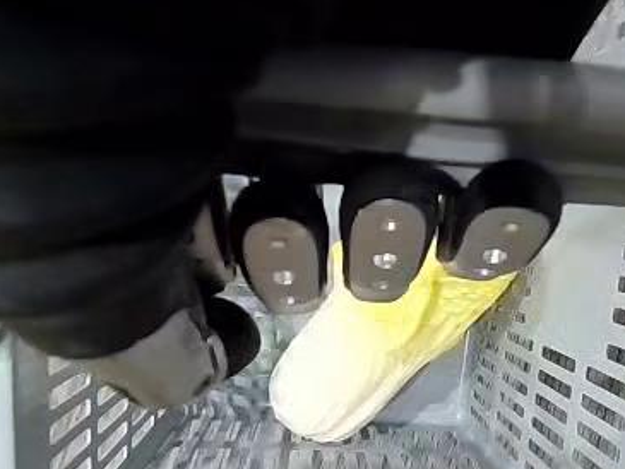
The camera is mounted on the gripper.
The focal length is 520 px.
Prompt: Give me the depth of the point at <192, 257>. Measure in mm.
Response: 75

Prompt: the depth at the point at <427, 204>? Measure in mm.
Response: 83

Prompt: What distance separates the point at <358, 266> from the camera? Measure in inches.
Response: 3.7

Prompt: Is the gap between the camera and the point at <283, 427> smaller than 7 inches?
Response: no

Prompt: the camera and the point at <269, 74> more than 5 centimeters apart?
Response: yes

